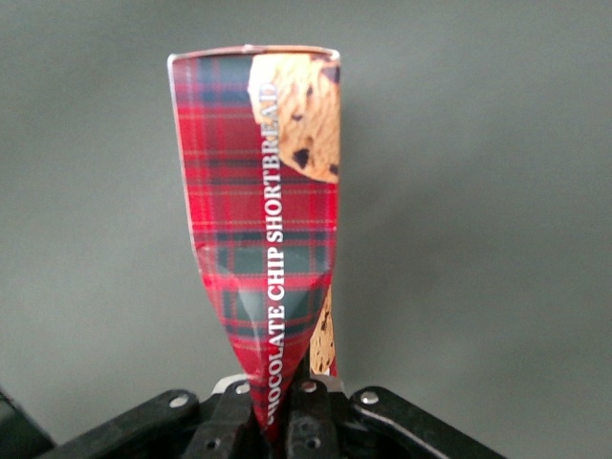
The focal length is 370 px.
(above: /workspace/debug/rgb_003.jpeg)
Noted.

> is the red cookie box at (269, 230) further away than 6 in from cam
no
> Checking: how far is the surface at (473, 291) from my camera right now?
10.1 in
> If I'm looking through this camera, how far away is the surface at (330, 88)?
3.6 in
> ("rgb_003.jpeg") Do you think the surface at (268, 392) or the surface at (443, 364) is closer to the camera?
the surface at (268, 392)
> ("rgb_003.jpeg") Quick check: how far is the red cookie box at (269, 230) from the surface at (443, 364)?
8.9 in
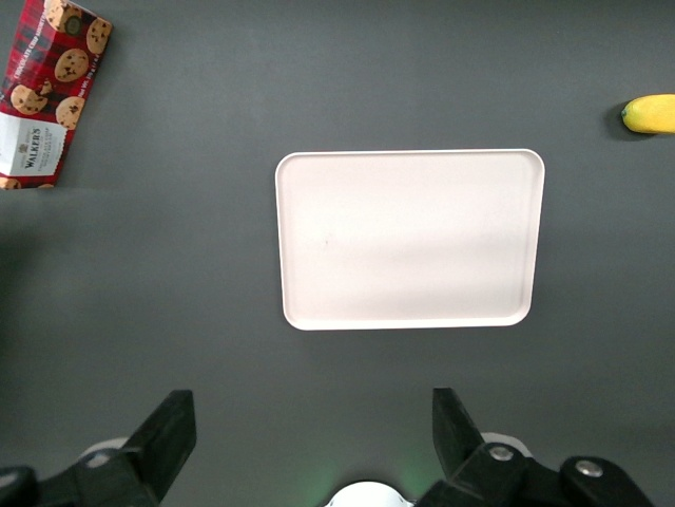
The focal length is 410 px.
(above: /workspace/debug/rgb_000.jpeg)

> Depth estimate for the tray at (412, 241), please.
23.0 in
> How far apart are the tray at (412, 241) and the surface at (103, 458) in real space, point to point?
20.2 in
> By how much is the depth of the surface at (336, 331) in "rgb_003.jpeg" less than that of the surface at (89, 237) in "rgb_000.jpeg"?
12.3 in
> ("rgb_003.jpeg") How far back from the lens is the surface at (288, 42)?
8.5 in
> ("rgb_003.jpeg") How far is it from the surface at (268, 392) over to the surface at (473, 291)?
7.6 in
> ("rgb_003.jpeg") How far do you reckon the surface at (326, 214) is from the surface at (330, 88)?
1.3 in
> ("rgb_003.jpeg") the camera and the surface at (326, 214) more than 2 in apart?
yes
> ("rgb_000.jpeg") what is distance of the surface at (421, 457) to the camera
26.2 in
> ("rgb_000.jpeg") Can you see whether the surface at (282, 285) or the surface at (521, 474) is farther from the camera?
the surface at (282, 285)
